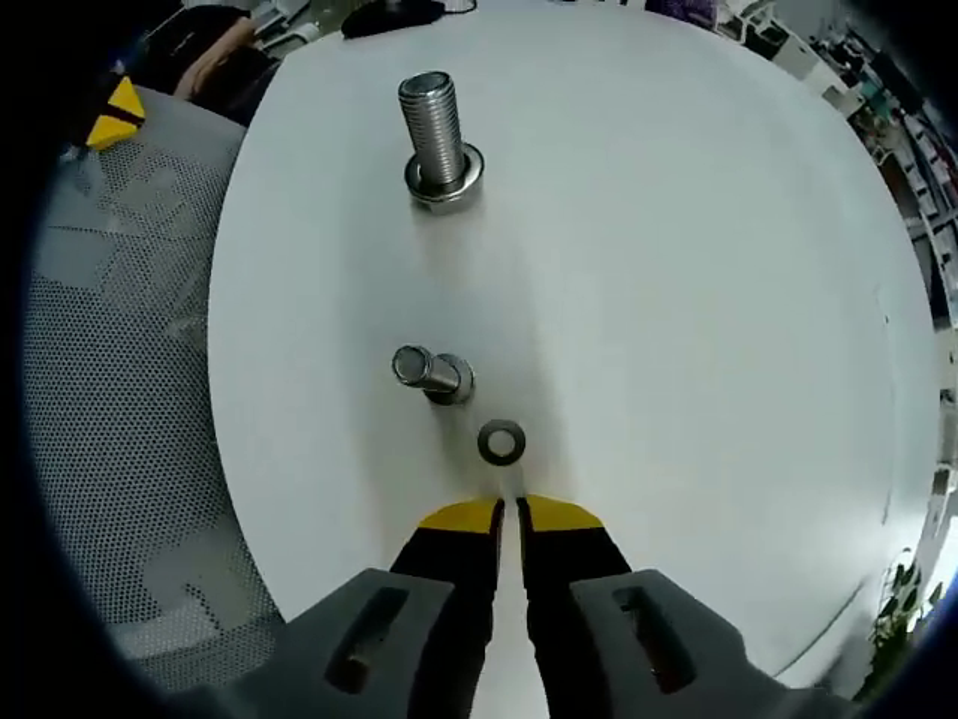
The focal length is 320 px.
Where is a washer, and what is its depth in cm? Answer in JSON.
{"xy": [502, 442], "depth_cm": 12.4}
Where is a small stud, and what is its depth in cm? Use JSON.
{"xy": [431, 373], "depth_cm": 7.1}
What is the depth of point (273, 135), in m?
0.148
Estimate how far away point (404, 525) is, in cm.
12.0
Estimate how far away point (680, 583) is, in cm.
11.5
